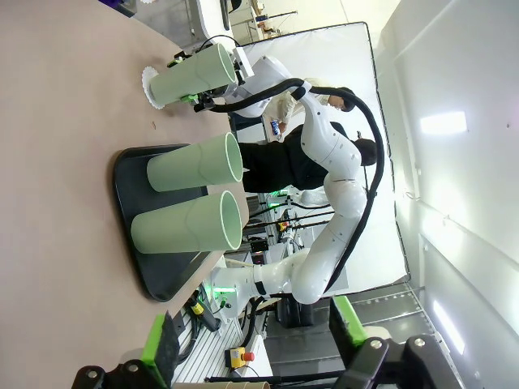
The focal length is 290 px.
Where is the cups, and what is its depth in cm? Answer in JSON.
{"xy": [190, 162], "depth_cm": 46.0}
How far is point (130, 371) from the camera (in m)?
0.086
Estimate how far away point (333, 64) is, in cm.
291.5
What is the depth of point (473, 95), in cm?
206.1
